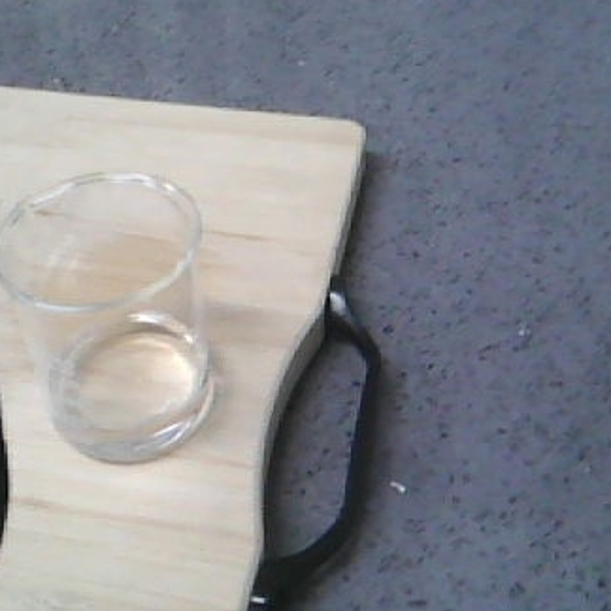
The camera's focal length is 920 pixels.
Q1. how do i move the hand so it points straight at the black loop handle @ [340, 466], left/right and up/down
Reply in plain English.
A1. Lining the jaws up with the black loop handle @ [340, 466] requires a translation of 5 mm to the right and 96 mm down.

